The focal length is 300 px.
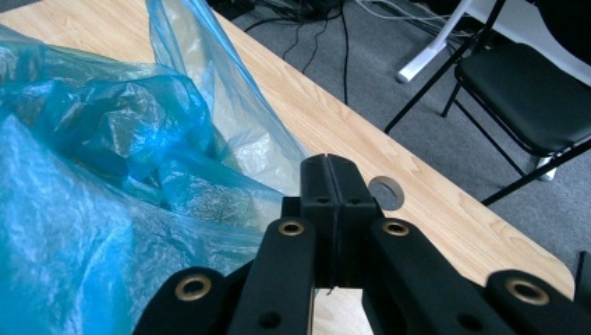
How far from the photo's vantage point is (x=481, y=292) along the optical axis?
0.059m

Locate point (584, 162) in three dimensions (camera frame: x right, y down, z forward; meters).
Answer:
(1.385, -0.021, 1.441)

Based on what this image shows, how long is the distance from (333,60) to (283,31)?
292 mm

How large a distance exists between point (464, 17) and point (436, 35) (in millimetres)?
159

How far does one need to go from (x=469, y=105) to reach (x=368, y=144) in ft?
4.209

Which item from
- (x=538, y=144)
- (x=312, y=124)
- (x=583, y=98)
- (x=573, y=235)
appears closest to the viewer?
(x=312, y=124)

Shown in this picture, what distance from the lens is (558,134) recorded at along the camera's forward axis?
2.641 ft

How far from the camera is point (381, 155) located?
0.421 meters

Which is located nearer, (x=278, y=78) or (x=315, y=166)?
(x=315, y=166)

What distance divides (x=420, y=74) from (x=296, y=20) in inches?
27.15

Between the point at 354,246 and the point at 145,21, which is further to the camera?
the point at 145,21

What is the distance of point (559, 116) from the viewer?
2.778ft

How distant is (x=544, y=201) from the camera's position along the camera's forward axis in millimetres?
1261

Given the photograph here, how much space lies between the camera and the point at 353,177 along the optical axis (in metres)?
0.094

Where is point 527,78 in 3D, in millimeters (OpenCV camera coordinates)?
(704, -267, 909)

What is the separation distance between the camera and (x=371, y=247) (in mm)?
71

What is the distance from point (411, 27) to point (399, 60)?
0.356 m

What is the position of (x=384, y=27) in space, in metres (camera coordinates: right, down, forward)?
(0.502, -0.789, 1.702)

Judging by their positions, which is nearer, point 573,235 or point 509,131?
point 509,131

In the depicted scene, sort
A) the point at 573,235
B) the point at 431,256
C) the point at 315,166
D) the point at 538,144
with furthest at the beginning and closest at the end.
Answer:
the point at 573,235
the point at 538,144
the point at 315,166
the point at 431,256

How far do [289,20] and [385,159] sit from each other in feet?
4.427

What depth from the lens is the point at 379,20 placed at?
1732mm

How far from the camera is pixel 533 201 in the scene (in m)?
1.249
